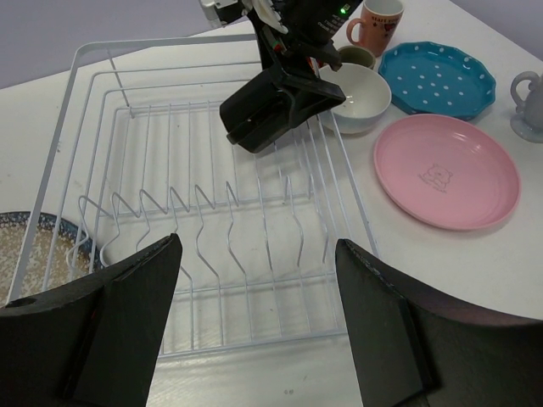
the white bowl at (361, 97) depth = 52 cm.
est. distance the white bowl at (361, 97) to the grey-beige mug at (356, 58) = 9 cm.
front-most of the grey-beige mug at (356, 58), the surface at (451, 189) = The surface at (451, 189).
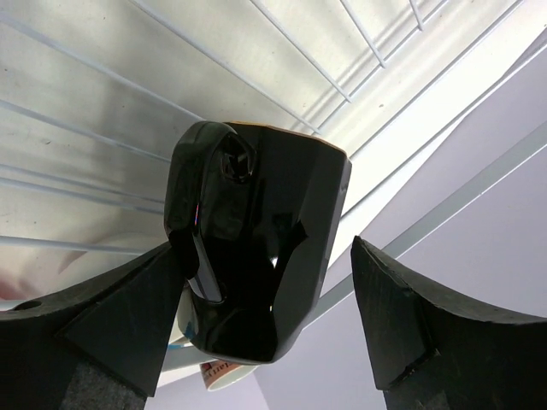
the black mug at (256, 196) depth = 14 cm.
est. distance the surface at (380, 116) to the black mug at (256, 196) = 19 cm.
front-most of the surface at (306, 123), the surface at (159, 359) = The surface at (159, 359).
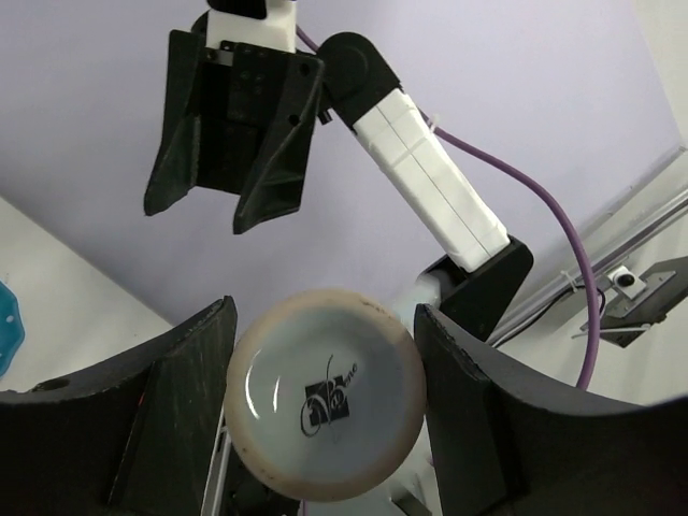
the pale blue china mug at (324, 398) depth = 13 cm.
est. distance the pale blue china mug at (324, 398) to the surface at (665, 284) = 77 cm.
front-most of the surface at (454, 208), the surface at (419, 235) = The surface at (454, 208).
